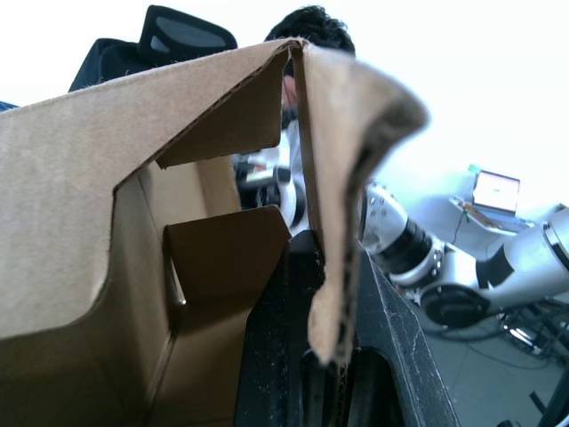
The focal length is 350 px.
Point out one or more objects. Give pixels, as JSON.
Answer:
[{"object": "cardboard", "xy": [332, 267]}]

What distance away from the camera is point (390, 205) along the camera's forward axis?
0.328 metres

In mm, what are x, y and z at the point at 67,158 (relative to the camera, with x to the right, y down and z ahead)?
(-35, -9, 55)

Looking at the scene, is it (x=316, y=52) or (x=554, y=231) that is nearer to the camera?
(x=316, y=52)

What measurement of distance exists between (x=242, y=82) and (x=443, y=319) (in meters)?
0.390

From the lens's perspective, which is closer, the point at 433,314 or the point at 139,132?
the point at 139,132

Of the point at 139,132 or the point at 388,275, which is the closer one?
the point at 139,132

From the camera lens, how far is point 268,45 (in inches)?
2.47

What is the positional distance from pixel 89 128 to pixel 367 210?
11.23 inches

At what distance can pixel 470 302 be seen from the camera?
35.6cm

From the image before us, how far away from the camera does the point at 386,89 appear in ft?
0.214

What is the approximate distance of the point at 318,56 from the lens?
0.071 meters

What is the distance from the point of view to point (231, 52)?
0.060 m

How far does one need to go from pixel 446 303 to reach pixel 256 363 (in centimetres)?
35.5

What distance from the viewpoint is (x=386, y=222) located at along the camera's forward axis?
329mm

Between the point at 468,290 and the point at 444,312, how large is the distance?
0.036m

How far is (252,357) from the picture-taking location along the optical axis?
0.061 metres

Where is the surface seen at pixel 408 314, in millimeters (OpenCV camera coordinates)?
(25, 20, 69)
